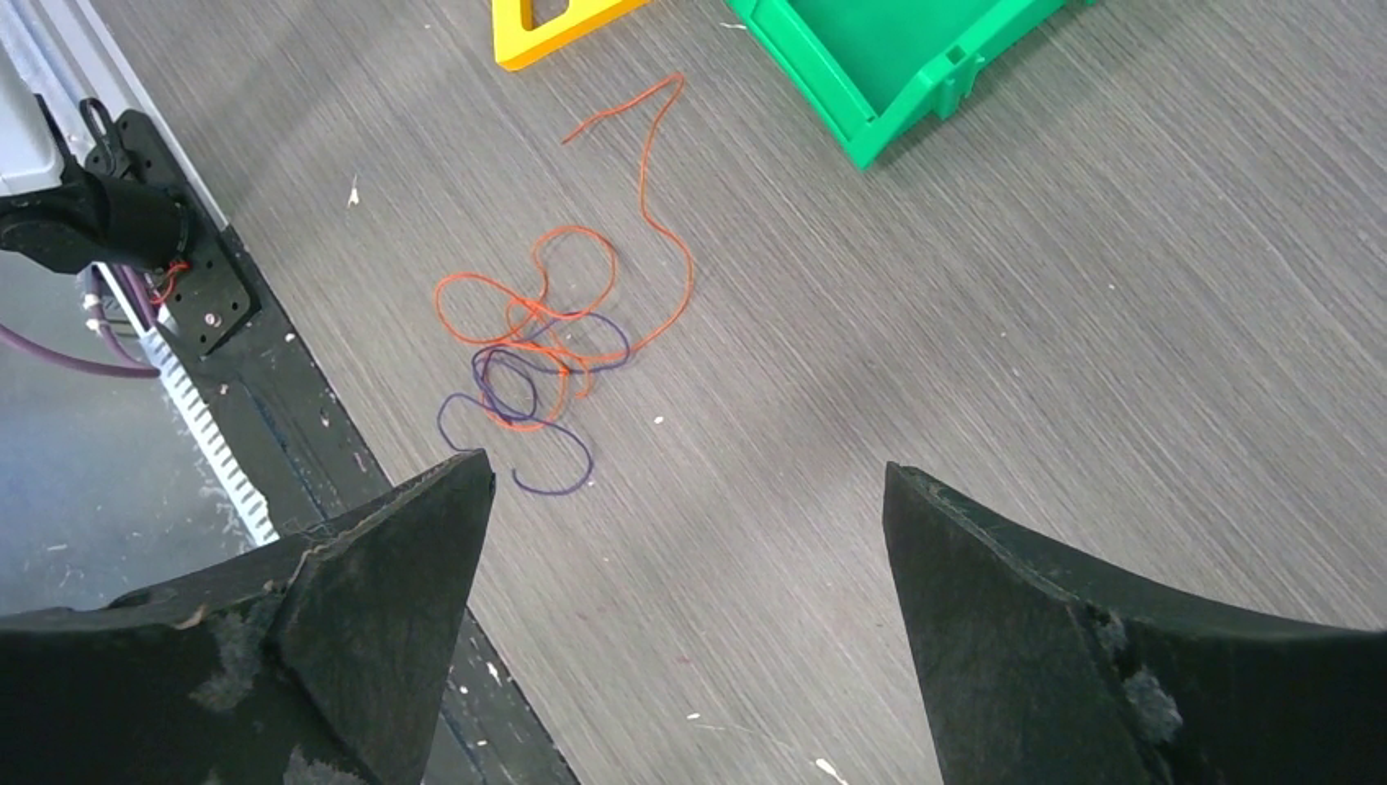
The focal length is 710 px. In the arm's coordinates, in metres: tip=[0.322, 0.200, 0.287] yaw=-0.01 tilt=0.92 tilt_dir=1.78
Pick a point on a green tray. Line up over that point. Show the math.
Green tray: at (884, 58)
Spot straight below the gripper: (817, 428)
Gap right in the image ≈ 0.038 m
Gap up in the image ≈ 0.209 m
Image right, in the arm's axes = (cos(yaw), sin(yaw)) = (cos(-0.01), sin(-0.01)) = (1.000, -0.010)
Image up, in the arm's axes = (-sin(yaw), cos(yaw)) = (0.010, 1.000)
Move = gap right × image right + gap up × image up = 0.038 × (1.000, -0.010) + 0.209 × (0.010, 1.000) = (0.040, 0.209) m
New position = tip + move = (0.322, 0.200) + (0.040, 0.209) = (0.362, 0.409) m
Length of the move = √(0.040² + 0.209²) = 0.213 m
Lined up to begin with (within 0.02 m)? 0.213 ≥ 0.02, so no
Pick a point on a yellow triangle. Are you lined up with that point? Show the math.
Yellow triangle: at (527, 41)
Spot straight below the gripper: (817, 428)
Gap right in the image ≈ -0.179 m
Gap up in the image ≈ 0.241 m
Image right, in the arm's axes = (cos(yaw), sin(yaw)) = (cos(-0.01), sin(-0.01)) = (1.000, -0.010)
Image up, in the arm's axes = (-sin(yaw), cos(yaw)) = (0.010, 1.000)
Move = gap right × image right + gap up × image up = -0.179 × (1.000, -0.010) + 0.241 × (0.010, 1.000) = (-0.177, 0.243) m
New position = tip + move = (0.322, 0.200) + (-0.177, 0.243) = (0.145, 0.443) m
Length of the move = √((-0.177)² + 0.243²) = 0.301 m
Lined up (within 0.02 m)? 0.301 ≥ 0.02, so no
